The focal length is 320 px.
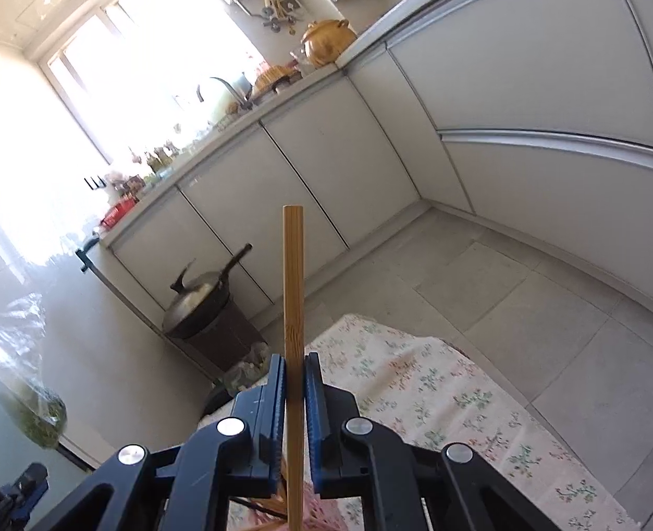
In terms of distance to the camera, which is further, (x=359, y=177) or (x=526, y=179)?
(x=359, y=177)

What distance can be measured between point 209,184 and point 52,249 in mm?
641

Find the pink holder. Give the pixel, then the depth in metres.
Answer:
[316,520], 0.270 metres

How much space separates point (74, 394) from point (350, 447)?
837 mm

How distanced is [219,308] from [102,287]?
454mm

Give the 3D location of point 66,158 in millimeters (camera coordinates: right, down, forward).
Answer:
(-1266, -567, 1145)

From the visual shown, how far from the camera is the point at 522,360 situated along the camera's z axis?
2.062 feet

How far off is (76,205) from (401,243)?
143.1cm

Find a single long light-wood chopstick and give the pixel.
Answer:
(293, 279)

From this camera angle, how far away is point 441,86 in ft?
2.364

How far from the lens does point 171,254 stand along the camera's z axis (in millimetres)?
1204

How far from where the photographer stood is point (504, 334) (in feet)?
2.356

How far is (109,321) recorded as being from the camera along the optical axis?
886 millimetres

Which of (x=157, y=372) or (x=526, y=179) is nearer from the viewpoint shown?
(x=526, y=179)

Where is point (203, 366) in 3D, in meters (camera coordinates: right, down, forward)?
(-0.477, 0.394, 1.145)

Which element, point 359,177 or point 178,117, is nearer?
point 359,177

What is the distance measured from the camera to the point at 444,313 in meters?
0.911

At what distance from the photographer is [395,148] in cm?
128.5

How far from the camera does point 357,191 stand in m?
1.320
